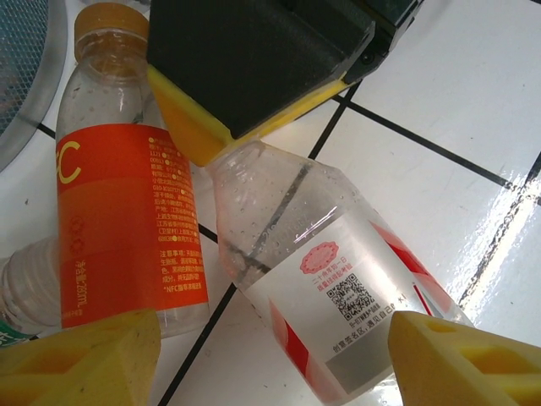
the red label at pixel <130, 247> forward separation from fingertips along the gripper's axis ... 32 millimetres.
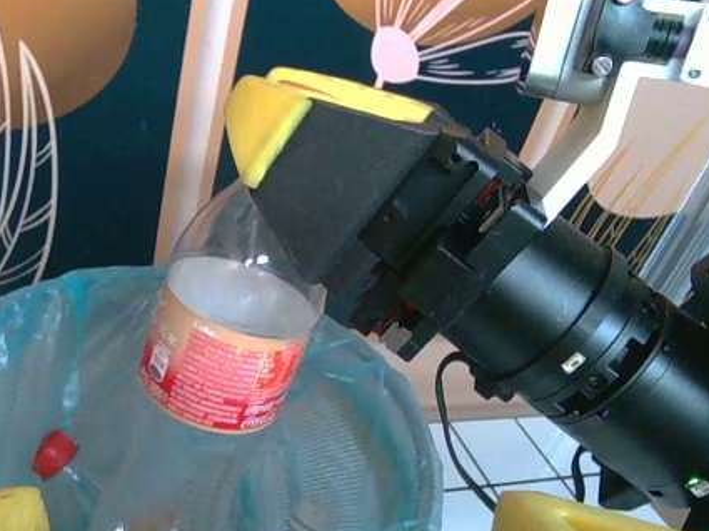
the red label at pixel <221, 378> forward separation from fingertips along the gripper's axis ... 134 millimetres.
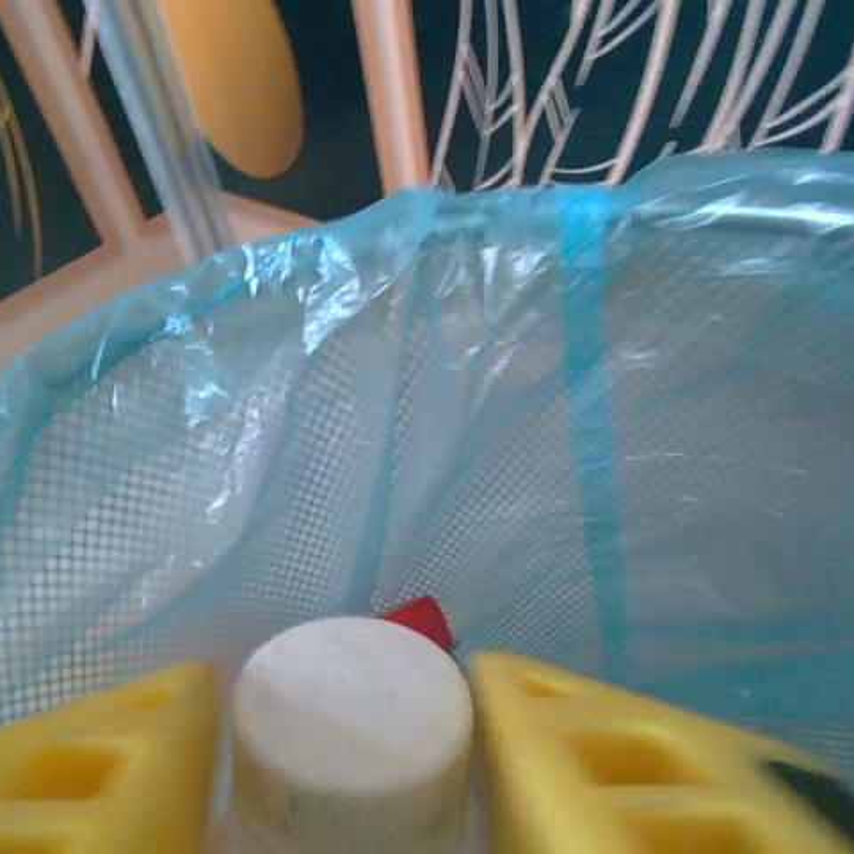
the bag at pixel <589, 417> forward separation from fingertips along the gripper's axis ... 104 millimetres.
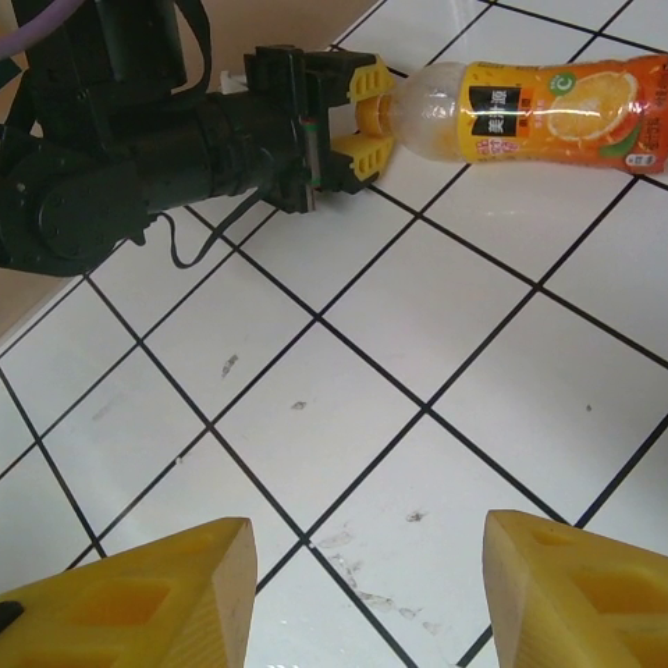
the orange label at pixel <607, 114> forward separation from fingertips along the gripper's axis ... 262 millimetres.
